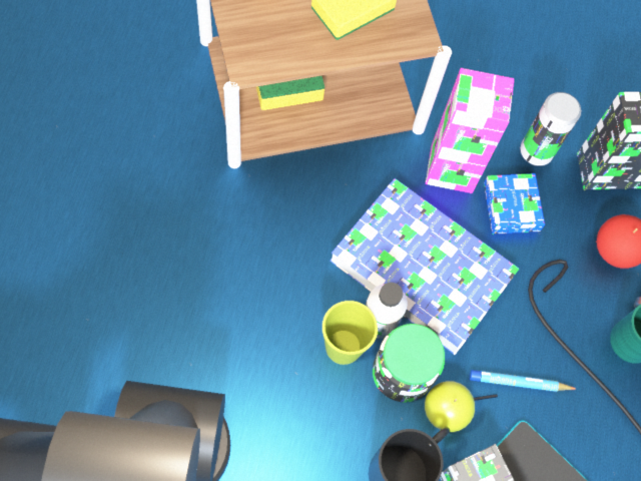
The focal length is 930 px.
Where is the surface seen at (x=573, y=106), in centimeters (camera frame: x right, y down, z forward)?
(35.5, -18.8, 130.1)

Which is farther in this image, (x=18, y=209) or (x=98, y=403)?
(x=18, y=209)

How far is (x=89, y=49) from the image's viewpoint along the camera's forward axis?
1.438 metres

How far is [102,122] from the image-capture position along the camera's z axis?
1392 millimetres

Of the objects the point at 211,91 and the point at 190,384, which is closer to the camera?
the point at 190,384

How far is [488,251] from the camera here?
52.03 inches

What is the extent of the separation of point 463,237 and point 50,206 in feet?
1.939

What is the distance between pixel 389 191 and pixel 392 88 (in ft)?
0.624

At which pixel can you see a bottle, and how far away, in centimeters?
(387, 307), 120.4 centimeters

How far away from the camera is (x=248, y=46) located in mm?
1212

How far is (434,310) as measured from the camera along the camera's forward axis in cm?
128.3

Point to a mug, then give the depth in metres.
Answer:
(409, 457), 1.233 metres

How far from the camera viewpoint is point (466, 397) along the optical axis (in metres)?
1.214

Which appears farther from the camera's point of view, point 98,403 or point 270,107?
point 270,107

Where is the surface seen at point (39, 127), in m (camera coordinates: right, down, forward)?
(-0.415, -0.166, 1.382)

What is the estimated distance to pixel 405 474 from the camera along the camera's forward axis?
1225mm

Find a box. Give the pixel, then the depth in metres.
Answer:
(469, 129), 1.224 metres

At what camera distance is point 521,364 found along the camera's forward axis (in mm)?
1296

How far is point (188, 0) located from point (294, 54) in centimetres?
35.2

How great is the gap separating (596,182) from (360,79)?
391 mm
